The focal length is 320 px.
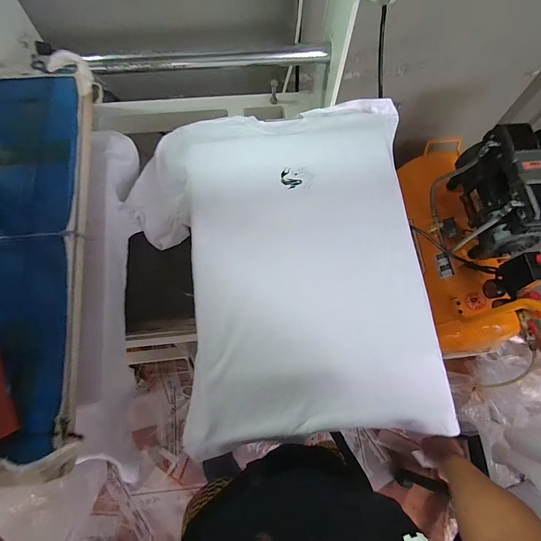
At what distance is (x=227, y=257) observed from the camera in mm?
583

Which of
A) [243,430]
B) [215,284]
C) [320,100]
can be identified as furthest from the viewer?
[320,100]

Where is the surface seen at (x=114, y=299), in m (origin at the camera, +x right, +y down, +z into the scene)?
(-0.272, 0.056, 0.569)

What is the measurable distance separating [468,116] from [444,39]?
0.26 meters

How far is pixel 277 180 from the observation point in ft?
2.06

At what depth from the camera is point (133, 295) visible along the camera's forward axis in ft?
2.01

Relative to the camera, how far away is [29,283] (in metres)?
0.41

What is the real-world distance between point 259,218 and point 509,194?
1.994 feet

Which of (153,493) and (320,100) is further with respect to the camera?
(153,493)

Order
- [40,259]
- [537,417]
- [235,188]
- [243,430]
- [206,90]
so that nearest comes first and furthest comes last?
[40,259] → [243,430] → [235,188] → [206,90] → [537,417]

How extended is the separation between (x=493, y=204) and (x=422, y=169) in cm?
48.5

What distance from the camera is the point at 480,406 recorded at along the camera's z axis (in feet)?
3.92

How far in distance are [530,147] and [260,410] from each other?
85.5 cm

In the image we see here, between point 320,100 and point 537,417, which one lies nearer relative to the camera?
point 320,100

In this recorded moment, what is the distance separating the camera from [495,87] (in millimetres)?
1125

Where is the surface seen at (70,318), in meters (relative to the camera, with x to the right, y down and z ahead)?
(-0.262, 0.068, 0.424)

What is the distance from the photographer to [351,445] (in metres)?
1.21

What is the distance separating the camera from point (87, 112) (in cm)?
55.7

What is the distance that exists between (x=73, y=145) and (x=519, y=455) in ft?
3.63

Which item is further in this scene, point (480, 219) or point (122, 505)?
point (122, 505)

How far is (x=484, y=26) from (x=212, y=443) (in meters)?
1.40

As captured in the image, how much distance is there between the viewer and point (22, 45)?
63.9 centimetres

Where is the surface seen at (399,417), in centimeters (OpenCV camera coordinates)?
(21.3, 24.5, 49.7)
